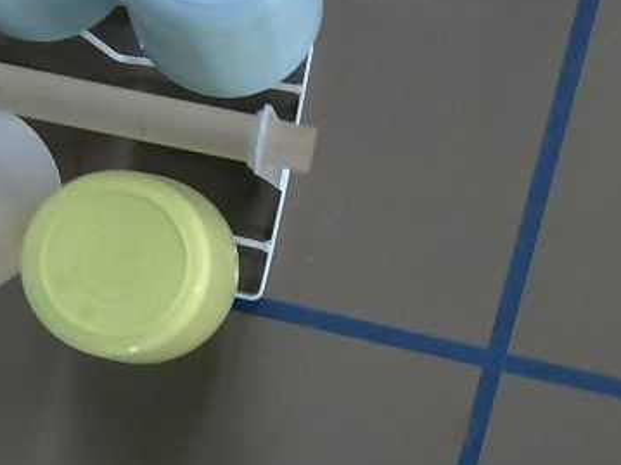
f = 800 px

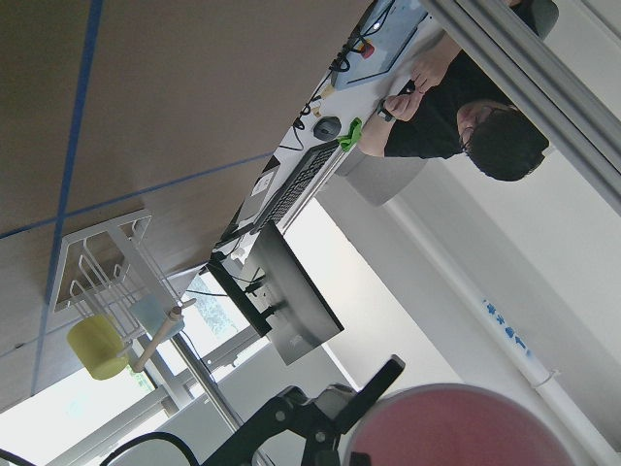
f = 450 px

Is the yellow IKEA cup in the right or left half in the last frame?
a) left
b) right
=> a
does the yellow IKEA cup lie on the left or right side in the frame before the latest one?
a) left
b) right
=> a
